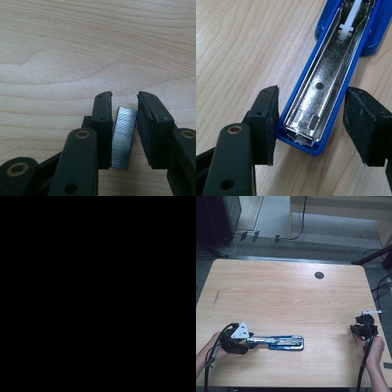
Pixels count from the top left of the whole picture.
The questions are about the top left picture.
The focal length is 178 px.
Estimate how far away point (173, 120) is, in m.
0.074
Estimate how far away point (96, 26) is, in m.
0.130
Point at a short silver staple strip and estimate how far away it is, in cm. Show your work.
Position in the image: (124, 136)
Endpoints: (117, 168), (128, 109)
Apparent span = sqrt((128 - 117)^2 + (168 - 109)^2) = 60 px
True span ≈ 3.5 cm
Depth = focal length * true span / apparent span = 178 * 3.5 / 60 = 10.4 cm
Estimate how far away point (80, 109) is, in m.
0.117
